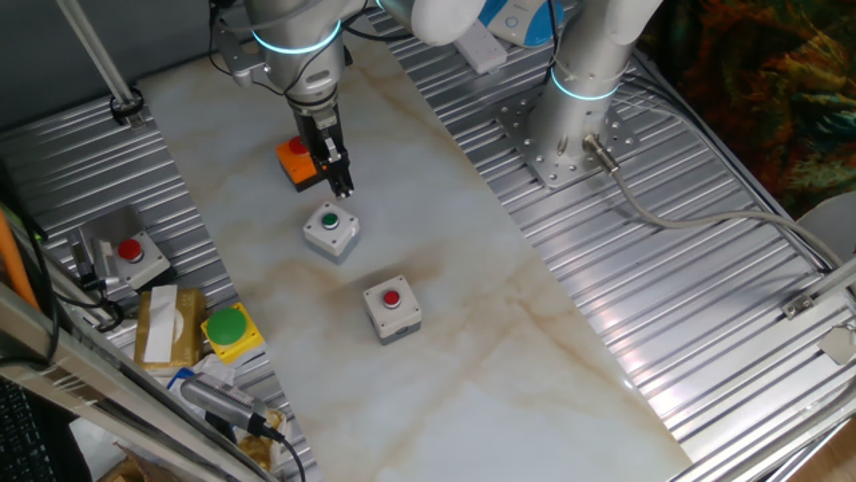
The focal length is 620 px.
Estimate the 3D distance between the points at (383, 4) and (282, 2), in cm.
10.5
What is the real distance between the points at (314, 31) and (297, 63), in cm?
4.8
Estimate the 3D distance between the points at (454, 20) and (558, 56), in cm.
47.0
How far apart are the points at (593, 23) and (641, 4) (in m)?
0.076
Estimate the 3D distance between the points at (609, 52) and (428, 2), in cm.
48.1
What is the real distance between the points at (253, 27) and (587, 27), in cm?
53.6
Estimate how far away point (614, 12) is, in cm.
89.6
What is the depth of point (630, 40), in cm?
98.2
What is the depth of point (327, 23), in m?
0.671
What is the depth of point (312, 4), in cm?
63.4
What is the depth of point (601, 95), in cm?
108.1
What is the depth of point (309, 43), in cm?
67.5
